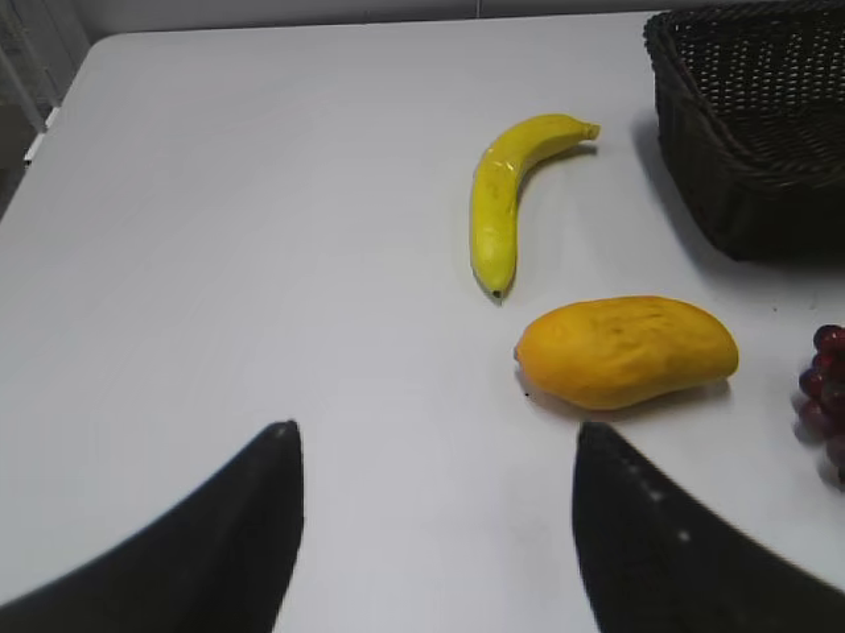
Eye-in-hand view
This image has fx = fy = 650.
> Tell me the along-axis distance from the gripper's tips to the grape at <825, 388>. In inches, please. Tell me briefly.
Around 7.1 inches forward.
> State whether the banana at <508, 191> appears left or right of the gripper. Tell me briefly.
Easy: right.
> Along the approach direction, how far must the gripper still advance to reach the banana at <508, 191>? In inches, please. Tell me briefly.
12.7 inches ahead.
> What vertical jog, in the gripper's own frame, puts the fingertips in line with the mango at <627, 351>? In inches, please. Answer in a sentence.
For the arm to point straight at the mango at <627, 351>, its up/down shift in the tool frame is 2.7 inches down.
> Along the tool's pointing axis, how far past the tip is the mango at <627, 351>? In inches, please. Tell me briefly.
Around 7.5 inches to go.
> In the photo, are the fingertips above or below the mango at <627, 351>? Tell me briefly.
In the photo, the fingertips are below the mango at <627, 351>.
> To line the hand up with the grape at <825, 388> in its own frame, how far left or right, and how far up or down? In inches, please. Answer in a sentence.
It's 7.5 inches right and 3.3 inches down in the gripper's frame.
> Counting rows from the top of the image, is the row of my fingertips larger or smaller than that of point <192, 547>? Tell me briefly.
The row number is smaller for the fingertips.
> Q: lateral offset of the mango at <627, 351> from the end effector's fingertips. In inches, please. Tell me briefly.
About 3.9 inches right.
